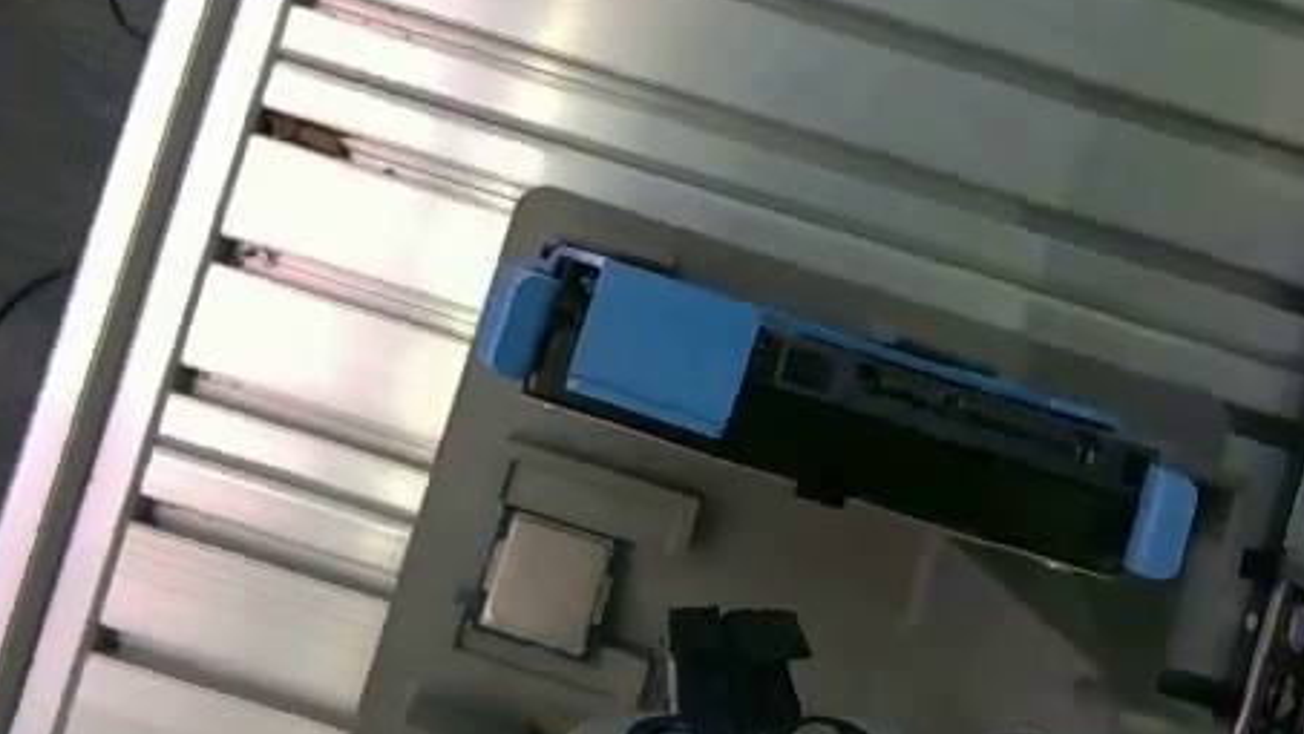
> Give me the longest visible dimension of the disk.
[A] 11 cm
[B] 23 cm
A
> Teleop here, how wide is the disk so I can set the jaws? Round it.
3 cm
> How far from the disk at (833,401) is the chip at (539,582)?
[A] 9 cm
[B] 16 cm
B
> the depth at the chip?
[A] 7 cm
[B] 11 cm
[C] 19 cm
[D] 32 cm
D
